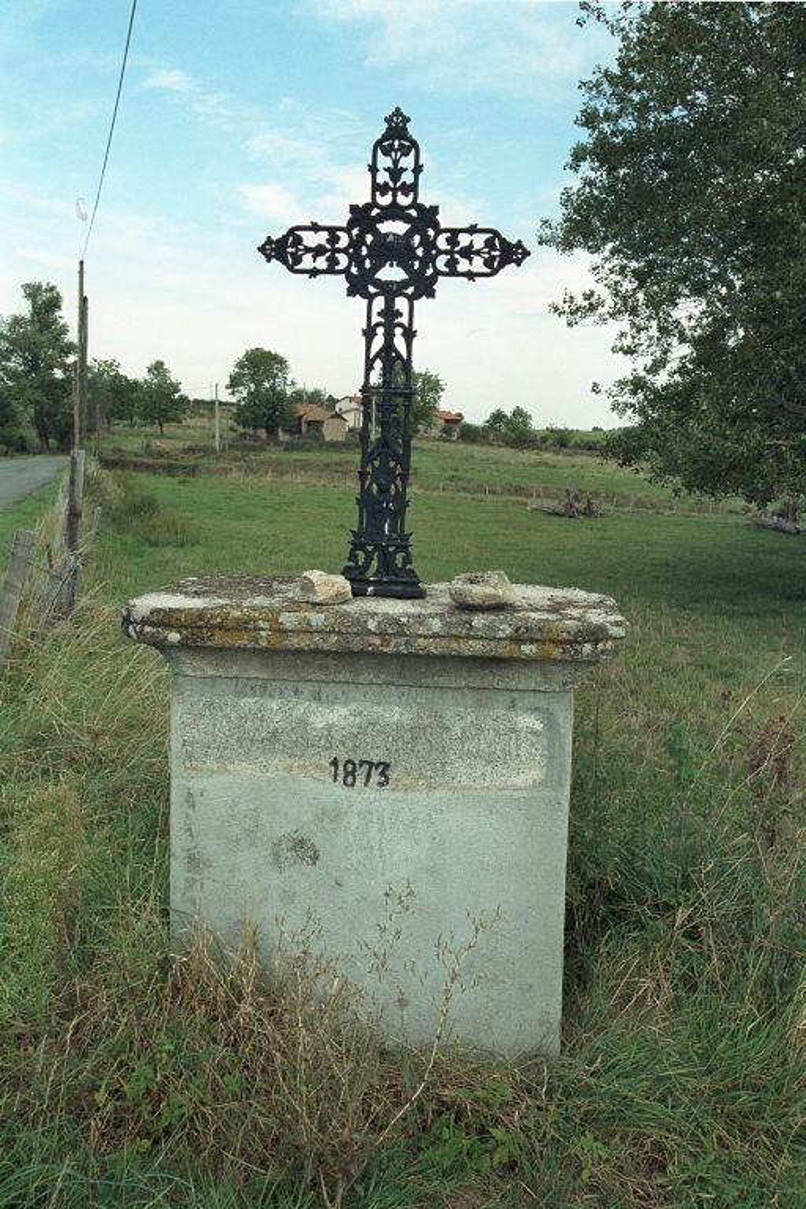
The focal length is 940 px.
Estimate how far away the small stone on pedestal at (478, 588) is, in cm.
290.0
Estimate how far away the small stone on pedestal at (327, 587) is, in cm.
295.5
